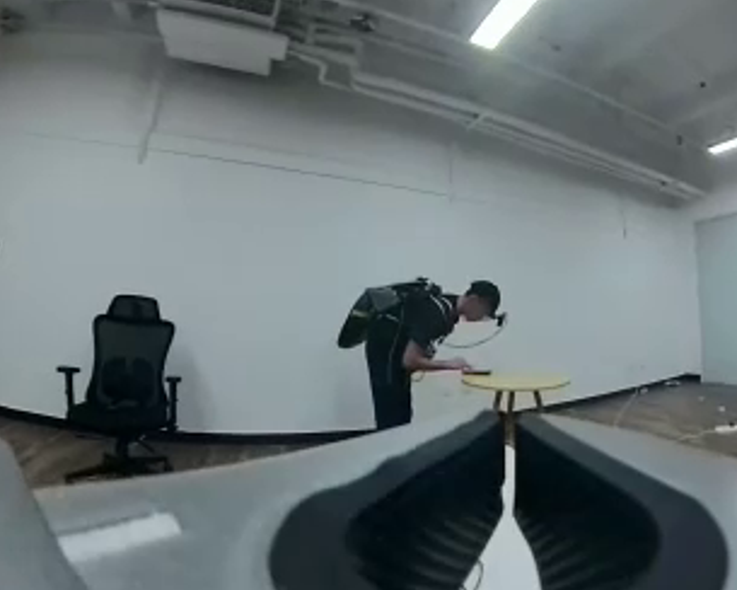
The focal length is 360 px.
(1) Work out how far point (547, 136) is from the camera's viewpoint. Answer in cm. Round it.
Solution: 262 cm.
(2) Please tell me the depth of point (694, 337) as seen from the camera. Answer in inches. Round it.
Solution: 132 in.
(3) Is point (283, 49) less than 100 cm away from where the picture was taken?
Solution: No.
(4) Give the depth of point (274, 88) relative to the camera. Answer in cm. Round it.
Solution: 272 cm.
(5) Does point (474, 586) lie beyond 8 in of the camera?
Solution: Yes.
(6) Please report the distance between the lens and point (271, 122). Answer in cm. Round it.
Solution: 273 cm.
